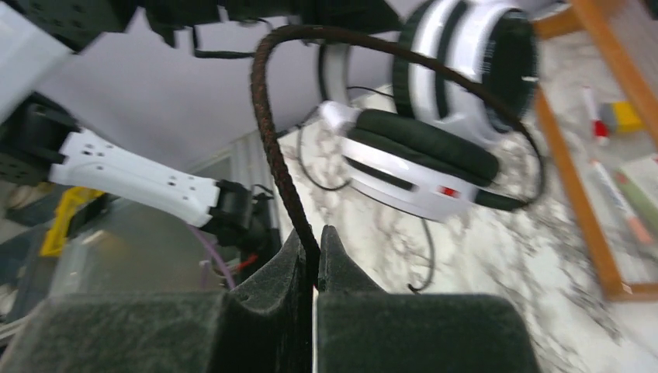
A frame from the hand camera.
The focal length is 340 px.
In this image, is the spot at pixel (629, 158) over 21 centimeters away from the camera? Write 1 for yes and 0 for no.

1

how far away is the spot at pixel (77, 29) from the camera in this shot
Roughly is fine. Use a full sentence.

The z-distance from the camera to the spot at pixel (77, 29) is 24 centimeters.

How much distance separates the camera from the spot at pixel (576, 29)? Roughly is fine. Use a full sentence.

Seen from the camera, the spot at pixel (576, 29) lies at a depth of 61 centimeters.

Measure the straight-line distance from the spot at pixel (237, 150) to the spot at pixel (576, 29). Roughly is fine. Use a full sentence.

A string stretched from the spot at pixel (237, 150) to the spot at pixel (576, 29) would measure 72 centimeters.

